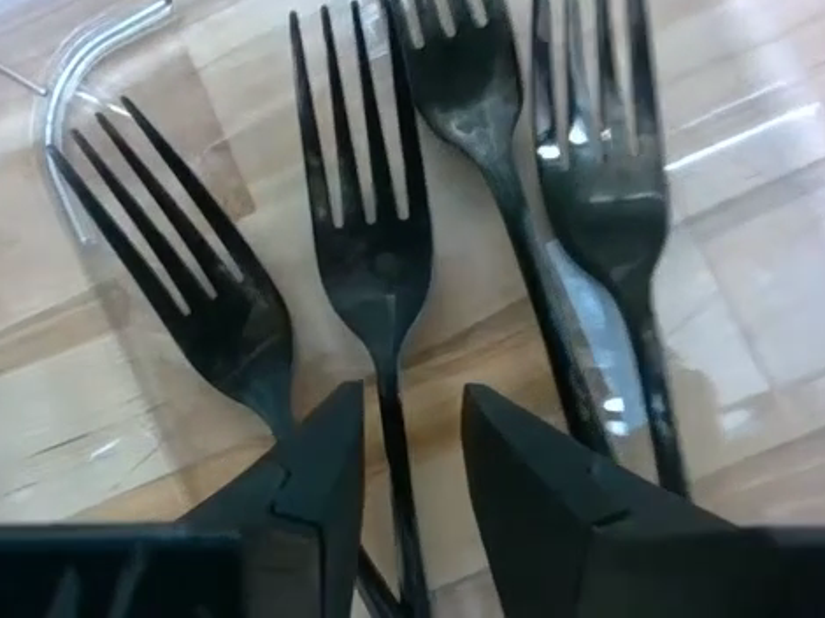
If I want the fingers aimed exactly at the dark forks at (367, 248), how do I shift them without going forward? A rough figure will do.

1 centimetre left, 3 centimetres up.

